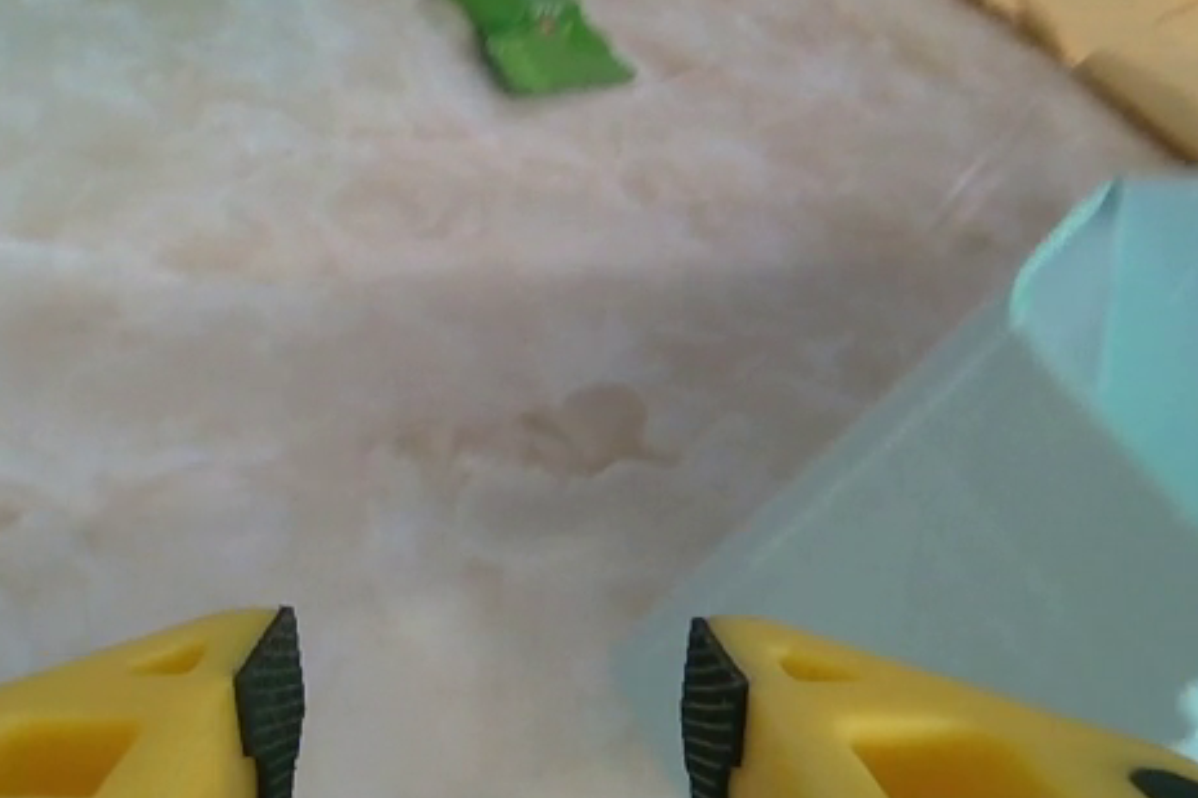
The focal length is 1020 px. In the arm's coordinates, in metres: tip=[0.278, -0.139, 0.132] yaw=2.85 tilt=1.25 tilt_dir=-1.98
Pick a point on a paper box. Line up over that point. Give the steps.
Paper box: pixel (1028, 522)
Where the gripper would land: below the image
Offset right in the image ≈ 0.070 m
Offset up in the image ≈ 0.026 m
Image right, in the arm's axes = (cos(yaw), sin(yaw)) = (cos(2.85), sin(2.85)) = (-0.958, 0.287)
Image up, in the arm's axes = (-sin(yaw), cos(yaw)) = (-0.287, -0.958)
Move = offset right * image right + offset up * image up = 0.070 * (-0.958, 0.287) + 0.026 * (-0.287, -0.958) = (-0.075, -0.005) m
New position = tip + move = (0.278, -0.139) + (-0.075, -0.005) = (0.203, -0.144) m
Length of the move = sqrt((-0.075)^2 + (-0.005)^2) = 0.075 m
Lined up to begin with (within 0.02 m)? 0.075 >= 0.02, so no
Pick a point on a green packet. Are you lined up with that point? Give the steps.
Green packet: pixel (540, 45)
Where the gripper would land: below the image
Offset right in the image ≈ 0.054 m
Offset up in the image ≈ 0.282 m
Image right, in the arm's axes = (cos(yaw), sin(yaw)) = (cos(2.85), sin(2.85)) = (-0.958, 0.287)
Image up, in the arm's axes = (-sin(yaw), cos(yaw)) = (-0.287, -0.958)
Move = offset right * image right + offset up * image up = 0.054 * (-0.958, 0.287) + 0.282 * (-0.287, -0.958) = (-0.133, -0.255) m
New position = tip + move = (0.278, -0.139) + (-0.133, -0.255) = (0.145, -0.394) m
Length of the move = sqrt((-0.133)^2 + (-0.255)^2) = 0.288 m
Lined up (within 0.02 m)? 0.288 >= 0.02, so no
